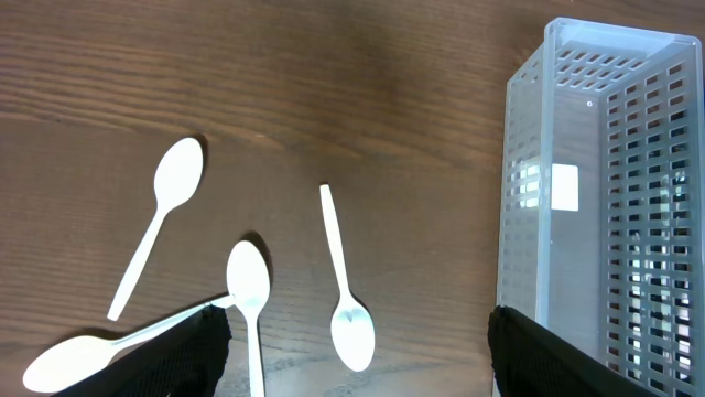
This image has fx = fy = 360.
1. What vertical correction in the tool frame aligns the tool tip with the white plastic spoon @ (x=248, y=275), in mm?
124 down
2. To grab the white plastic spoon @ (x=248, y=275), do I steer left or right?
left
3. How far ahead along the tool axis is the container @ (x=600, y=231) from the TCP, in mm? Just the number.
232
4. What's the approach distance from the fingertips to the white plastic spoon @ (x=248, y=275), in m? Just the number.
0.179
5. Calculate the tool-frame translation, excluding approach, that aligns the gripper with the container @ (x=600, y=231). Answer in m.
0.243 right, 0.110 down
